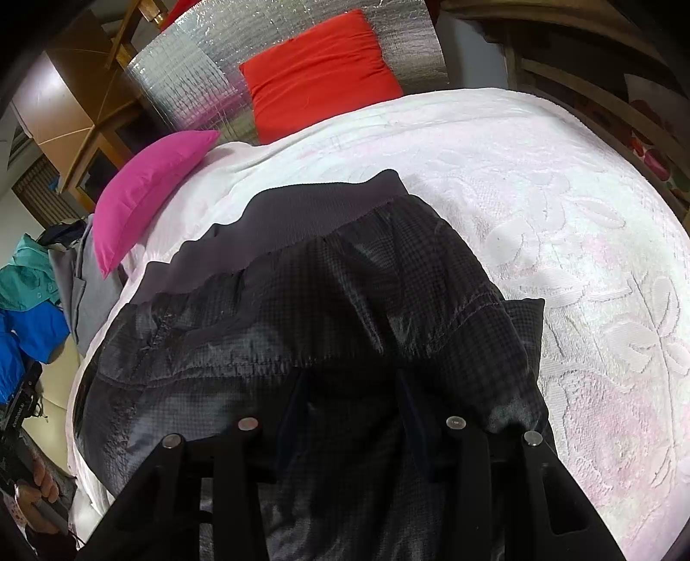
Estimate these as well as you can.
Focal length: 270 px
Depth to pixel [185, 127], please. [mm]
691 millimeters
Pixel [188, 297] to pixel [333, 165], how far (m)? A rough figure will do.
0.26 meters
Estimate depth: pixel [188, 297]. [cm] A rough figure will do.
20 centimeters
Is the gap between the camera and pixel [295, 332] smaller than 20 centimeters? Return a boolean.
True
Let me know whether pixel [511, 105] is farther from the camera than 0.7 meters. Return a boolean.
False
